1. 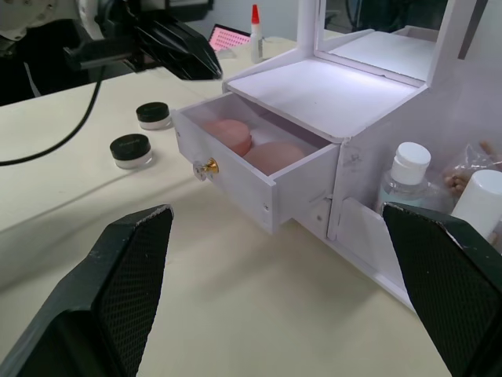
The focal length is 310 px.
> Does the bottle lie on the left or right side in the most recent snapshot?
Right
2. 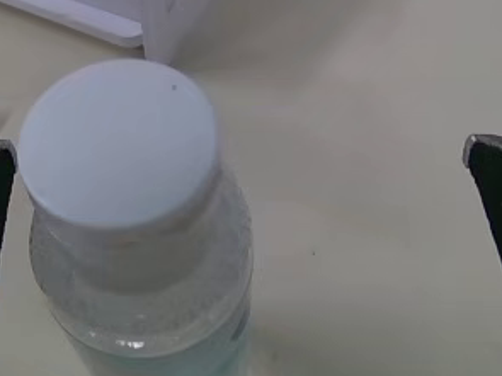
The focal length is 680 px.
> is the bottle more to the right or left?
Left
